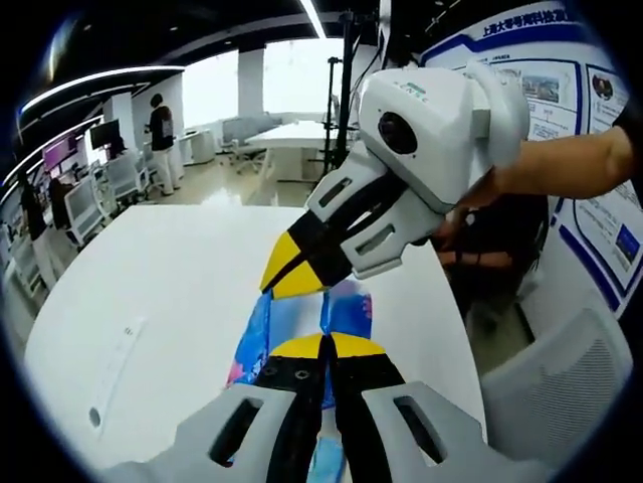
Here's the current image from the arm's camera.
Between the spot at pixel column 313, row 102 and the spot at pixel column 291, row 274, how far is it (centimetres)?
469.6

dist the spot at pixel column 395, row 356 to the spot at pixel column 217, row 74 (centimetres)?
558.9

Work out whether the spot at pixel column 284, row 357 or the spot at pixel column 217, row 74 is the more distant one.
spot at pixel column 217, row 74

Depth check: is the spot at pixel column 338, row 222 in front of the spot at pixel column 395, row 356 from the camera's point of view?
Yes

Does the spot at pixel column 281, row 221 appear closer to the camera than the spot at pixel column 313, row 102 in this picture?
Yes

Determine the distance from the spot at pixel column 338, row 222 to the spot at pixel column 284, row 357. Answer in centimetres.
8.8

